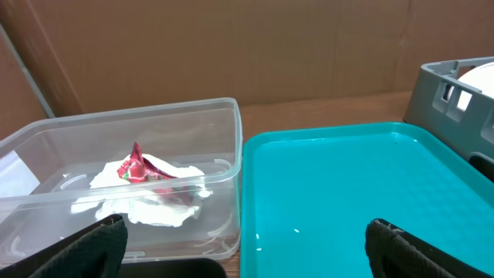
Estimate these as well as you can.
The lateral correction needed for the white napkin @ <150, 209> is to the left.
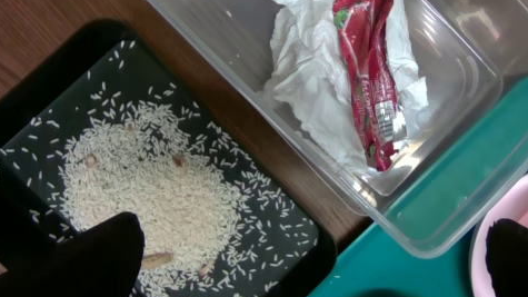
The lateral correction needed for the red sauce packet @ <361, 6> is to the right.
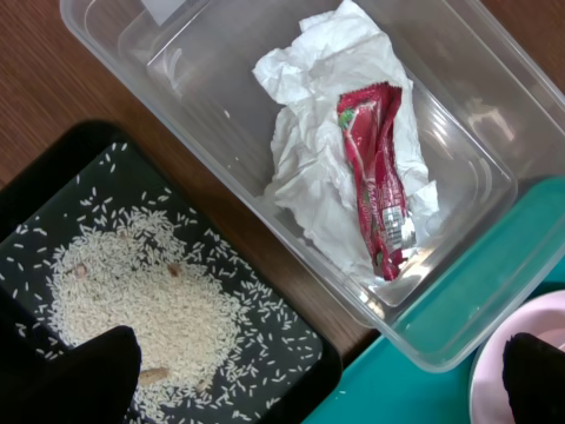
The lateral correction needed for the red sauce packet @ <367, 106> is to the right.
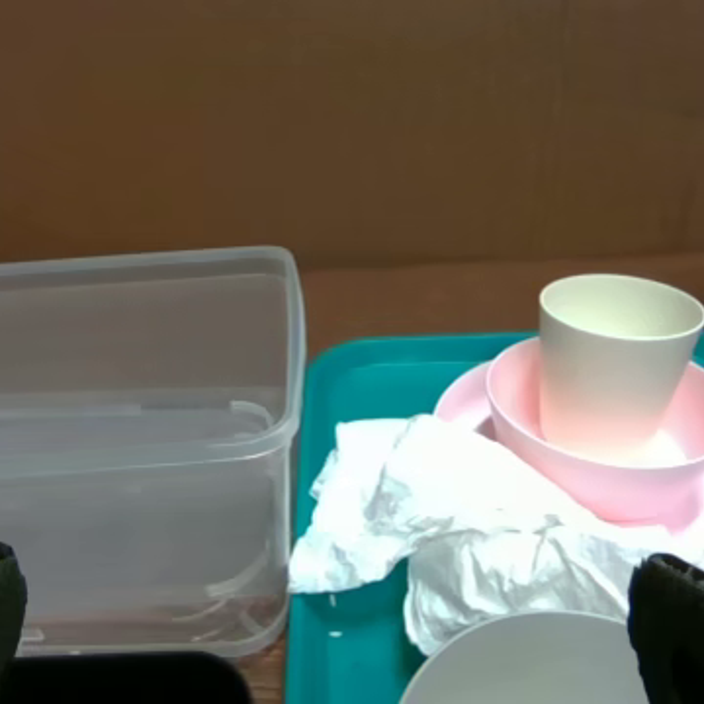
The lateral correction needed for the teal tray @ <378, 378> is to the right.
